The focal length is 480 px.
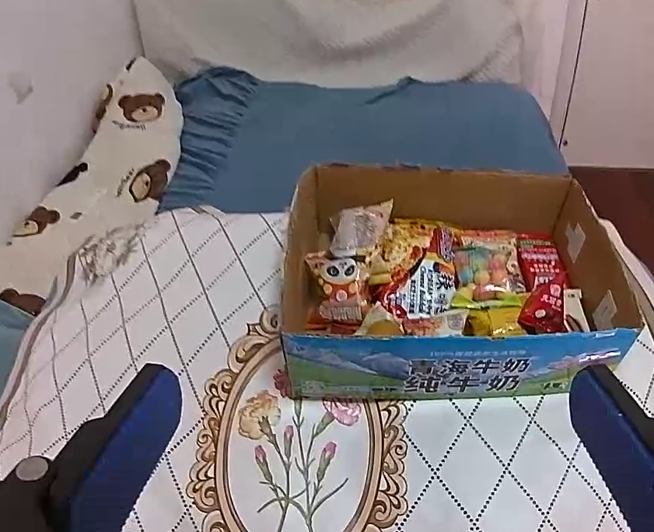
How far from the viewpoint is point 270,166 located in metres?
1.415

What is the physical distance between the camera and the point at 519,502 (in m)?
0.379

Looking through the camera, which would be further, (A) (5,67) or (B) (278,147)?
(B) (278,147)

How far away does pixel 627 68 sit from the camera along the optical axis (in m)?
1.670

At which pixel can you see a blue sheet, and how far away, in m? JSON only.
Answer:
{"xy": [370, 135], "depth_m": 1.478}

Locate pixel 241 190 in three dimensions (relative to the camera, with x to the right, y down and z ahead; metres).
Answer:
(-0.248, -0.213, 1.343)

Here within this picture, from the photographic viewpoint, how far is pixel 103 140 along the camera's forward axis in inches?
54.28

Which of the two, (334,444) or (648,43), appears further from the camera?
(648,43)

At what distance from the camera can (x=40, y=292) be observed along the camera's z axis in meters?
1.004

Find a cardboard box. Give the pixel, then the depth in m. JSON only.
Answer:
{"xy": [458, 376], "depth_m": 0.424}

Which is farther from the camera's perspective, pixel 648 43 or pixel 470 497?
pixel 648 43

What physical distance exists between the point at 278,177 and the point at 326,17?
71.3 centimetres

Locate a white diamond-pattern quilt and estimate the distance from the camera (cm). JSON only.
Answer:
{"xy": [308, 477], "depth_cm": 43.2}

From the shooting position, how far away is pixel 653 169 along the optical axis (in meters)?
2.005

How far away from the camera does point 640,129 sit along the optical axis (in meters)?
1.882

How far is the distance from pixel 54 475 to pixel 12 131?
1392 mm

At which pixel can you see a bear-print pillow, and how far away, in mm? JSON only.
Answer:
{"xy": [113, 159], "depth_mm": 1357}

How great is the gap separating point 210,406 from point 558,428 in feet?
1.190

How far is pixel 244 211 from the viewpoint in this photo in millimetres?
1283

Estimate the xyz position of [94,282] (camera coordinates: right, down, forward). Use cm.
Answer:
(-34.2, 3.0, 64.0)

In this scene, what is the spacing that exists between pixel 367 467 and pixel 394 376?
9.7cm
